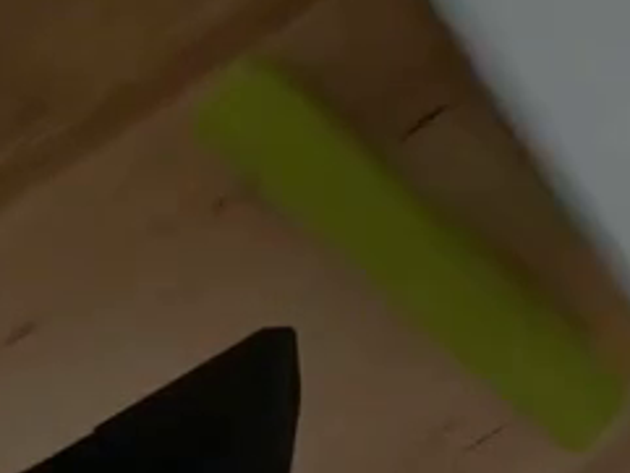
**Tell me the distance from the camera to the surface at column 249, row 382. Measure in cm. Just the number.**
9.0

**What's the length of the vector from the surface at column 215, row 129 to the surface at column 145, row 466, in cm? Just the number.**
8.2

**I need to know which of the surface at column 529, row 469 and the surface at column 145, row 466 is farther from the camera.**
surface at column 529, row 469

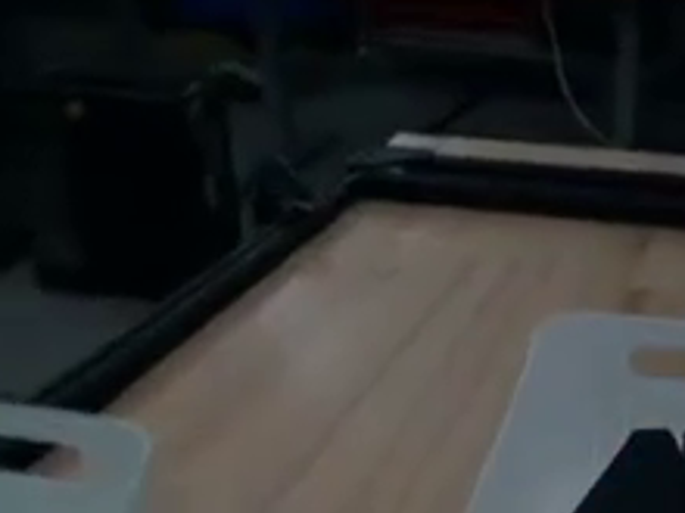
**Tell me the distance from the camera to the surface at column 530, row 104. Measure in cm. Just the number.**
400.7

**What's the length of the vector from the surface at column 250, row 147 to the surface at column 247, row 35, in cm? Just the number.**
57.1

**I need to know which of the surface at column 443, row 290 and the surface at column 23, row 48 is farther from the camera.**
surface at column 23, row 48

